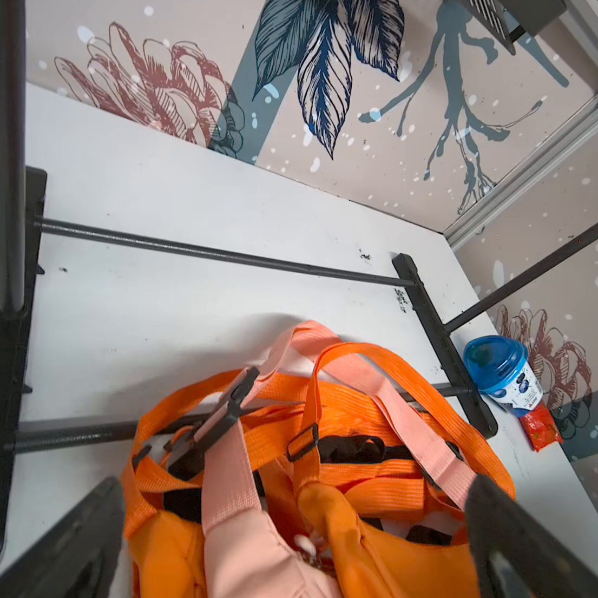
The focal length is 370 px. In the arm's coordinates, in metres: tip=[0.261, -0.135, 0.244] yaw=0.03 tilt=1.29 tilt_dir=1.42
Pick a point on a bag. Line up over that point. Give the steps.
Bag: at (379, 575)
Going straight down, the gripper lands at: (131, 578)
Offset right in the image ≈ 0.137 m
Offset up in the image ≈ 0.005 m
Image right, in the arm's axes = (cos(yaw), sin(yaw)) = (cos(0.03), sin(0.03)) = (1.000, 0.030)
Image up, in the arm's axes = (-sin(yaw), cos(yaw)) = (-0.030, 1.000)
Move = offset right * image right + offset up * image up = 0.137 * (1.000, 0.030) + 0.005 * (-0.030, 1.000) = (0.137, 0.009) m
Target = tip + move = (0.261, -0.135) + (0.137, 0.009) = (0.398, -0.126) m
Length of the move = sqrt(0.137^2 + 0.009^2) = 0.137 m
Lined up already (within 0.02 m)? 0.137 >= 0.02, so no
